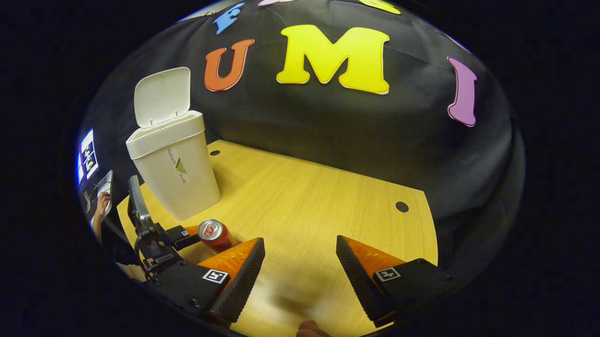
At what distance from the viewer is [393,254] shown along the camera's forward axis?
27.1cm

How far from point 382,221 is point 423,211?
0.200m

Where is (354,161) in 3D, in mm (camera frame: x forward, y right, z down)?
(515, 195, -47)

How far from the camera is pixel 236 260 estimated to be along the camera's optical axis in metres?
0.093

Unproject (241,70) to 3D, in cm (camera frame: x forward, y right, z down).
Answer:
(43.5, -24.0, -47.4)

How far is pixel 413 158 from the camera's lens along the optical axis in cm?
40.2

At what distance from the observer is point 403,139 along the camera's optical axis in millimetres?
379

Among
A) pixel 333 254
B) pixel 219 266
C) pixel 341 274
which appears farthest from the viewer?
pixel 333 254

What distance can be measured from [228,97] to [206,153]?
0.392 m

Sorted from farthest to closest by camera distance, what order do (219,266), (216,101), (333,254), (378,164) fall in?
(216,101) → (378,164) → (333,254) → (219,266)

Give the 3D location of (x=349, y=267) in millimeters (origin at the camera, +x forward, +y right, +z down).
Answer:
(98, 41, 91)

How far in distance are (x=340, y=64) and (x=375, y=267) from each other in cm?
49.9

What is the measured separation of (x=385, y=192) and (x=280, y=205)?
0.363 m

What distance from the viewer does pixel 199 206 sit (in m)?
0.348

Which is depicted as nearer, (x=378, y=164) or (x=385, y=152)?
(x=385, y=152)

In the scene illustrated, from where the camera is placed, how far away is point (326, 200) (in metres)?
0.434

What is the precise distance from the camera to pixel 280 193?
45.1 centimetres

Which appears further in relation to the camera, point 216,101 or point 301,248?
point 216,101

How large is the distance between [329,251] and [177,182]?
1.322ft

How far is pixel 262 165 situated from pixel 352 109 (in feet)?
1.307

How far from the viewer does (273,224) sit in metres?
0.353

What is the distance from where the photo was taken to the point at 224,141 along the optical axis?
758mm

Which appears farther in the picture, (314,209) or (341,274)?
(314,209)
